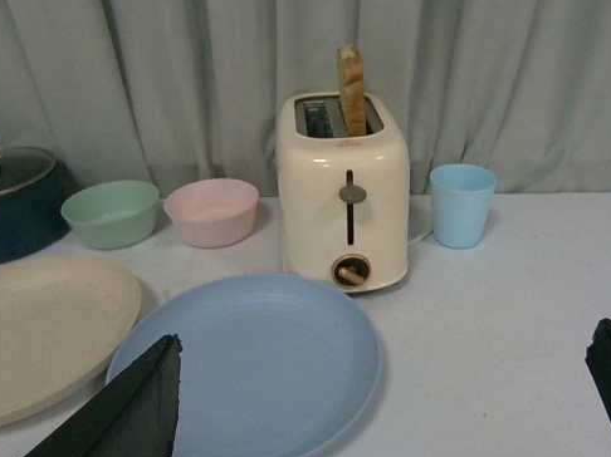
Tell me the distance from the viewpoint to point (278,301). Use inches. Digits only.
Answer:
20.3
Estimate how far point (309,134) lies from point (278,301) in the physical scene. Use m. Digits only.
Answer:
0.173
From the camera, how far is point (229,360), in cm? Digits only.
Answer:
45.5
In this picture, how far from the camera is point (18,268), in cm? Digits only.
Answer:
57.3
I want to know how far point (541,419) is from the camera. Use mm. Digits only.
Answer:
389
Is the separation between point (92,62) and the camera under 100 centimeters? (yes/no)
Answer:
Yes.
